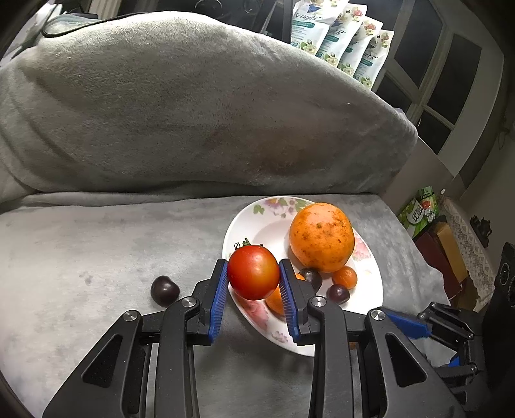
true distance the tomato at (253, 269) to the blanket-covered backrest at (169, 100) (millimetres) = 143
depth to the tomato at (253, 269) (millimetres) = 103
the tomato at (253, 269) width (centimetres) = 3.0
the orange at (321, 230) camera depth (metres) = 0.171
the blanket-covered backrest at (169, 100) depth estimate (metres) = 0.132
